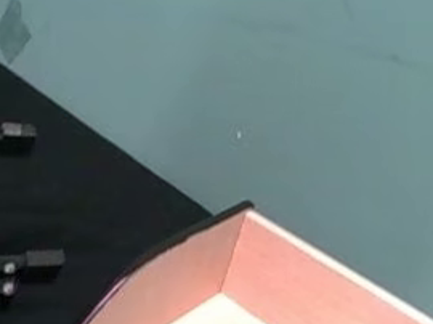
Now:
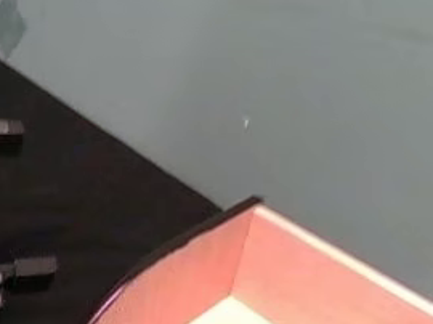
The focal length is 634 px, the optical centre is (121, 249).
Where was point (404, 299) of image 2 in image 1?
[379, 297]
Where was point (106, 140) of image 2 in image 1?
[104, 146]
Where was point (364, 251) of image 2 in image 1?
[346, 258]
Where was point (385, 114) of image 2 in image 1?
[368, 131]
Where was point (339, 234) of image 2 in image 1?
[322, 242]
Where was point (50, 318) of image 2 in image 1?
[49, 311]
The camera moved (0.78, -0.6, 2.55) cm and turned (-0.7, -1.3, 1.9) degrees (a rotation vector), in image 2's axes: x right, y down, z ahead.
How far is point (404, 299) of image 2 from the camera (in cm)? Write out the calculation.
Match in image 1: (379, 297)
Lens distortion: small
Corrected for the turn = (379, 297) rotated by (0.7, 1.3, -1.9) degrees = (397, 281)
Parallax in y = 281 − 299 = -18 px
Pixels from centre = 281 − 249 = 32 px
Depth = (focal length × move down − pixels from centre × move ahead) ÷ parallax = (634 × (-0.6) − 32 × 2.55) ÷ (-18) = (-380.4 − 81.6) ÷ (-18) = -462 ÷ (-18) = 25.7 cm
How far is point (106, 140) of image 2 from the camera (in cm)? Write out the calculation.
Match in image 1: (104, 146)
Lens distortion: small
Corrected for the turn = (104, 146) rotated by (0.7, 1.3, -1.9) degrees = (115, 138)
Parallax in x = 115 − 106 = 9 px, too small to triangulate
Depth by eye ≈ 60.9 cm
